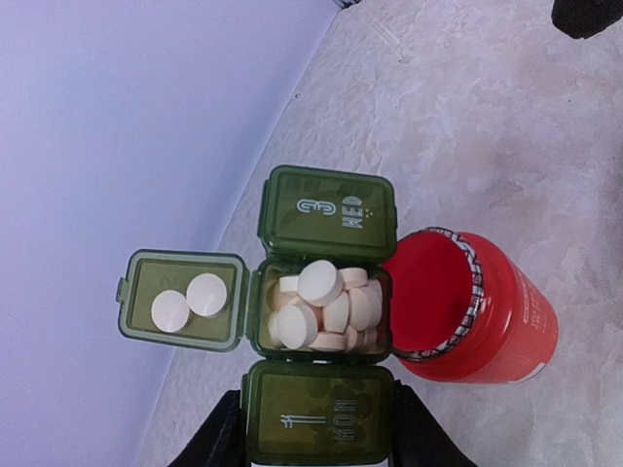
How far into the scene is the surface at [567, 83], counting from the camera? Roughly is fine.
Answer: about 0.17 m
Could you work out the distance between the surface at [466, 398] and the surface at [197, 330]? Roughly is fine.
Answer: about 0.15 m
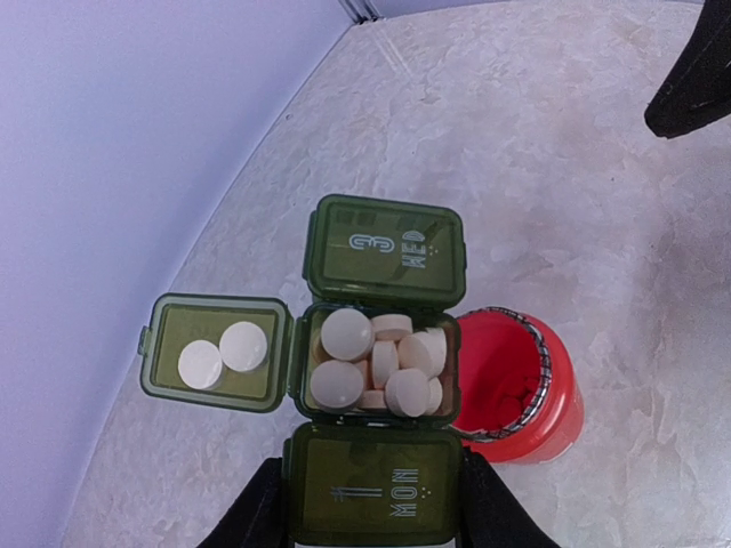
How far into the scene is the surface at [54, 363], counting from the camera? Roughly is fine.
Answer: about 0.39 m
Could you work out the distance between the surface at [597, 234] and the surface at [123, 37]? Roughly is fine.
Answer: about 0.52 m
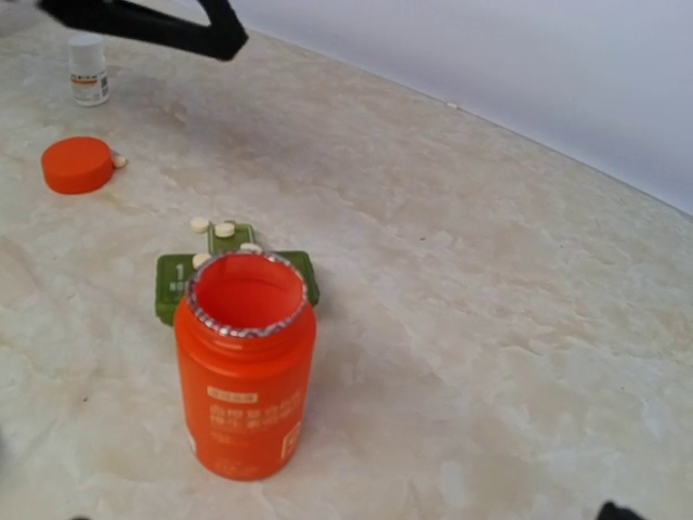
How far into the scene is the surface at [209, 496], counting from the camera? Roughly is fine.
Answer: about 0.23 m
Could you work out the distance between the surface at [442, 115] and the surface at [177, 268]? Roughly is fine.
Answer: about 0.33 m
